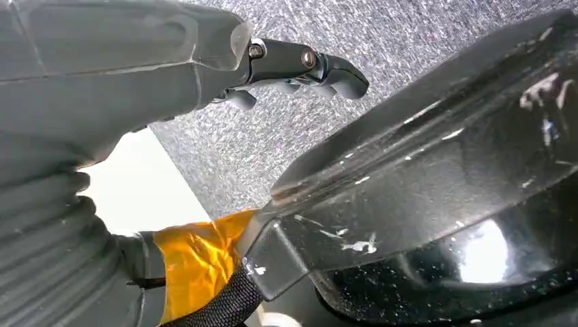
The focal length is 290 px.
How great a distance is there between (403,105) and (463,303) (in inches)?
1.69

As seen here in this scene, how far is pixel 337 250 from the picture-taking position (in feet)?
0.216

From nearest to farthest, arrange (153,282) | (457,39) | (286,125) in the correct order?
(153,282), (457,39), (286,125)

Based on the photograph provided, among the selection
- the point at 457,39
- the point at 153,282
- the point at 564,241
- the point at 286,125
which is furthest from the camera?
the point at 286,125

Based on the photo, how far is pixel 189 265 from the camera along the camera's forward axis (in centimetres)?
9.4

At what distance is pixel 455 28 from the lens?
53.0 centimetres

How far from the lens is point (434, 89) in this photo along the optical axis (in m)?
0.061

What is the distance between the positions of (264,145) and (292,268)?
0.985 meters

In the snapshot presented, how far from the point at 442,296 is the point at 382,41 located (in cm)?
64.8

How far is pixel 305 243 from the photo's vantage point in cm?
7.1

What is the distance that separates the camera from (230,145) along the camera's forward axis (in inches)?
45.56

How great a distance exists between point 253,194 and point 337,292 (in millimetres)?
1152

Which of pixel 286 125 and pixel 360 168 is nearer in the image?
pixel 360 168

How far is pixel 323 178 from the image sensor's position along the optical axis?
6.7 cm

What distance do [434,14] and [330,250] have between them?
2.015ft

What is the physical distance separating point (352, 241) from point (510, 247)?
2.9 centimetres

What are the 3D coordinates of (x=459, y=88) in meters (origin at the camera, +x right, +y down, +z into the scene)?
(0.031, -0.015, 0.056)

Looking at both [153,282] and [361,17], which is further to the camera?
[361,17]

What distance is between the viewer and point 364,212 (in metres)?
0.058

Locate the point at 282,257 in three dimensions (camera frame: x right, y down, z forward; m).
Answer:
(-0.003, 0.023, 0.075)

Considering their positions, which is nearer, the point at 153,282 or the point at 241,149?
the point at 153,282

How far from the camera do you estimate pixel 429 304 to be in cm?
6.2

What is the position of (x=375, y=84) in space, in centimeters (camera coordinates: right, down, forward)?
(18.3, -19.2, 67.1)
